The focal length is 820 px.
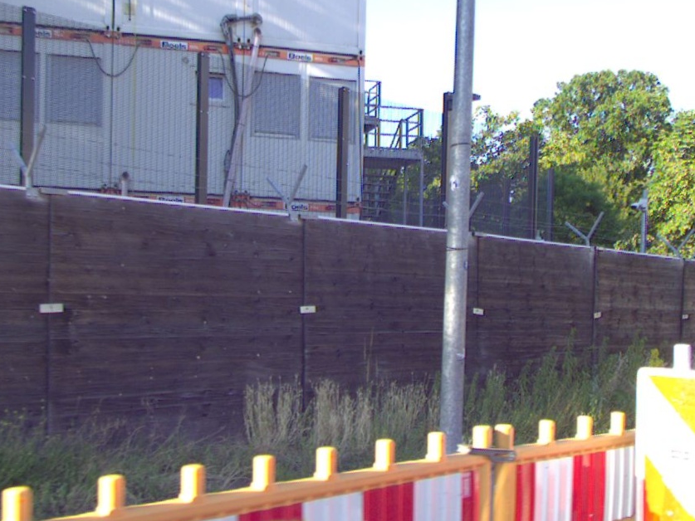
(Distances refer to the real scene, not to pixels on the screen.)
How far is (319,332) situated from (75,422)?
257cm

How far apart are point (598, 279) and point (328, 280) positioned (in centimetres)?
466

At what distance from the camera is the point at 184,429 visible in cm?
662

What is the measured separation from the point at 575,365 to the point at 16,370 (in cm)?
671

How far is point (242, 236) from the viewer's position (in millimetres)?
7200

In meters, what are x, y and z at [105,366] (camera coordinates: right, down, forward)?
(-1.87, 0.79, 6.24)

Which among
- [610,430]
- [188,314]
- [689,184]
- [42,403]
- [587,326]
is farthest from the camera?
[689,184]

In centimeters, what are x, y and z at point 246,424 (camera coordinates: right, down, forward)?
(-88, 137, 705)

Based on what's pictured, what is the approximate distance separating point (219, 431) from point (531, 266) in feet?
15.5

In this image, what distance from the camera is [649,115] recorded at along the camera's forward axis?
80.1 m

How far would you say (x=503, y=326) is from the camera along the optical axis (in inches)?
378

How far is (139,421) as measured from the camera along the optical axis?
6369 millimetres

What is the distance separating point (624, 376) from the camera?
34.3 feet

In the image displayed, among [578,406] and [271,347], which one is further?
[578,406]

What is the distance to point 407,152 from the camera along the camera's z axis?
19.8m

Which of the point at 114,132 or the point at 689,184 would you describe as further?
the point at 689,184

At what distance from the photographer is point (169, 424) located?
6.61 metres

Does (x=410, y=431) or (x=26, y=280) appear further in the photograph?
(x=410, y=431)

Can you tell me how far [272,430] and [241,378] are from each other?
531mm

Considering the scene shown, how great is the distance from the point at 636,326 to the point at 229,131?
8164mm

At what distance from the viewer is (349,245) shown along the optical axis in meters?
8.06

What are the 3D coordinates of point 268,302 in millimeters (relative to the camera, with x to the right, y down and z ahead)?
(-712, 366, 7340)

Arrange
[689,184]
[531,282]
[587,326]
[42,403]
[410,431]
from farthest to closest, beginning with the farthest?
[689,184], [587,326], [531,282], [410,431], [42,403]
